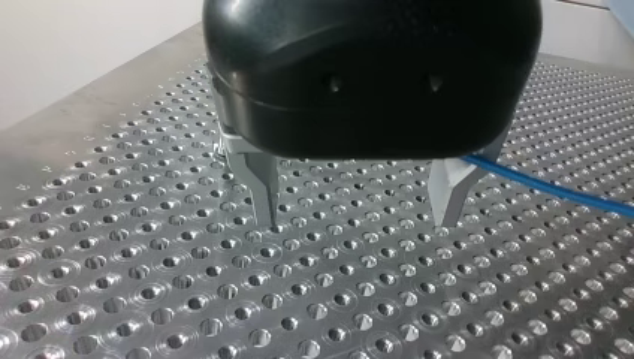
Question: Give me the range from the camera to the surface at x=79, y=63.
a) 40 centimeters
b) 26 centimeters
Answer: a

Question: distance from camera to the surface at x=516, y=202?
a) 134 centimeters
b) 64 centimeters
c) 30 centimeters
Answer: c

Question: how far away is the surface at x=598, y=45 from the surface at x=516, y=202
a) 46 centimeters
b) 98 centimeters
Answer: b

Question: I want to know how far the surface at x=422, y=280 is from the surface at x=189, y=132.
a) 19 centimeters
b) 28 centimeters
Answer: a

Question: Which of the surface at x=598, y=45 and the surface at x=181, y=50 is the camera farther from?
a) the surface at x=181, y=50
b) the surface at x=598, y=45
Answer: b

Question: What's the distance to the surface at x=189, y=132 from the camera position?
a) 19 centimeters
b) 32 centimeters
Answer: b

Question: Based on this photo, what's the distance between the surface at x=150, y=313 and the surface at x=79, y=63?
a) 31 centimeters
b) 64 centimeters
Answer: a

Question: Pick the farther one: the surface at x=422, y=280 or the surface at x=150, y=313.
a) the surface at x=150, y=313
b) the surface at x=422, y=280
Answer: b

